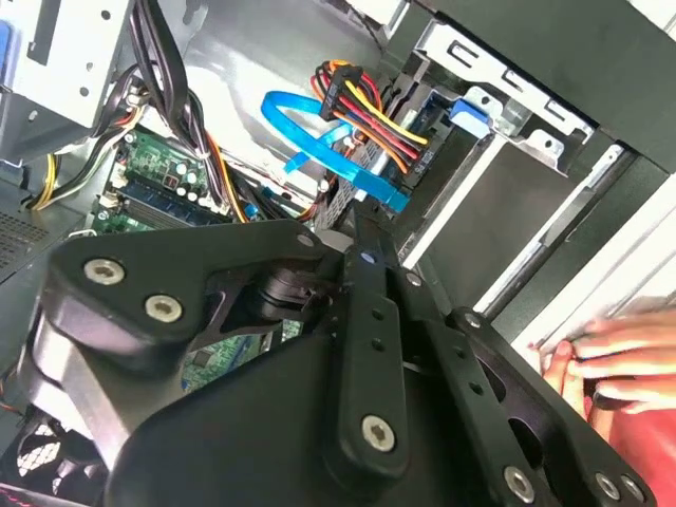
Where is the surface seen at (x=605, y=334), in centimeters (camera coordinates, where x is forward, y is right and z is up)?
(41.6, 27.0, -8.4)

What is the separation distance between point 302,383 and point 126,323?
0.032m

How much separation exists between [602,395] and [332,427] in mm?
448

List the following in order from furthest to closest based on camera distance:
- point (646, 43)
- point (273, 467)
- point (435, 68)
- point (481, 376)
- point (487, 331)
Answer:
point (435, 68) > point (646, 43) > point (487, 331) > point (481, 376) > point (273, 467)

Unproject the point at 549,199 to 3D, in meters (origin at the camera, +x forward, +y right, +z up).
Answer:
(0.213, 0.109, 0.026)

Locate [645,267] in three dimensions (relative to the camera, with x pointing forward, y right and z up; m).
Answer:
(0.404, 0.302, -0.017)

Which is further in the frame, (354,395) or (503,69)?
(503,69)

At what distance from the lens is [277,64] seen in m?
0.310

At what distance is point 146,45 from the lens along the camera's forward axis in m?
0.200

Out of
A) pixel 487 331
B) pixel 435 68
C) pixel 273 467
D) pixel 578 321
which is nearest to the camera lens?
pixel 273 467

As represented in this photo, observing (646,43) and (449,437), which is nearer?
(449,437)

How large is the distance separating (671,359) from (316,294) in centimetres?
41.1

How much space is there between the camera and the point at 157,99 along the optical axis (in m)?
0.234

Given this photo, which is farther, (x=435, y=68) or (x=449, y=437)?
(x=435, y=68)

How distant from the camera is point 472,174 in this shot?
7.58 inches

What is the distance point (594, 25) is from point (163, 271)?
16.6 centimetres

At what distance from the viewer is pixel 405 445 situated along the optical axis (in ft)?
0.216

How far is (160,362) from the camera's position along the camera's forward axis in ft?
0.232

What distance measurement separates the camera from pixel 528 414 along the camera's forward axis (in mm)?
102

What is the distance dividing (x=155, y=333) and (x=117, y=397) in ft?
0.037

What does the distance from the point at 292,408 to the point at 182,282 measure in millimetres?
32

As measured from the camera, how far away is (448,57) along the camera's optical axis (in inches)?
6.18

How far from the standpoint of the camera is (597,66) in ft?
0.507
